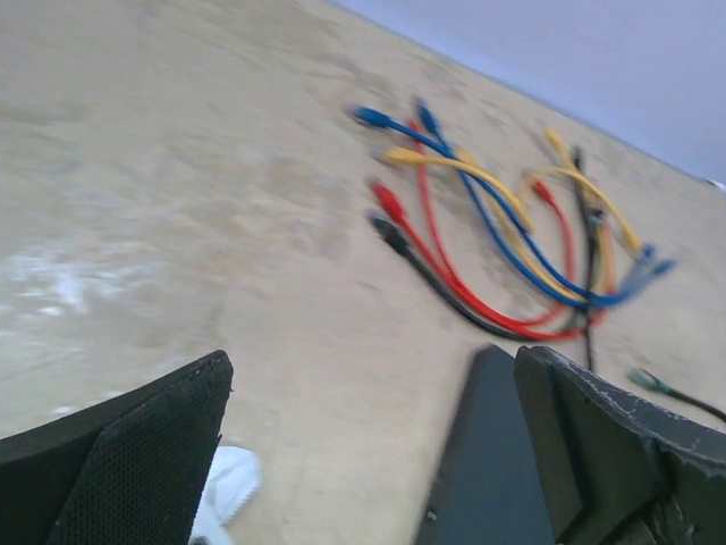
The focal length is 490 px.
(1) Estimate the true distance between pixel x=176, y=401 and pixel x=304, y=94.
Solution: About 36.2 cm
(2) Measured from the camera, is pixel x=273, y=296 farther than pixel x=633, y=130? (Y/N)
Solution: N
(3) Which sits in front relative to the camera, pixel x=176, y=401 or pixel x=245, y=190?
Solution: Pixel x=176, y=401
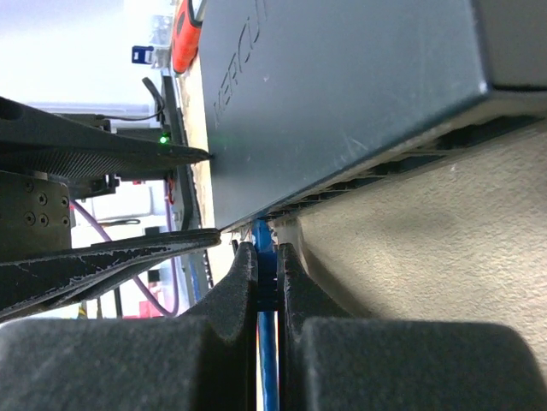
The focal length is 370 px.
(4) Estimate the true distance between pixel x=307, y=31 and pixel x=103, y=198.
Solution: About 81.7 cm
(5) Measured from the camera, is pixel x=120, y=193 farther than pixel x=414, y=221? (Y/N)
Solution: Y
(6) Which sits in front relative to the camera, pixel x=103, y=198 or pixel x=307, y=31?
Solution: Pixel x=307, y=31
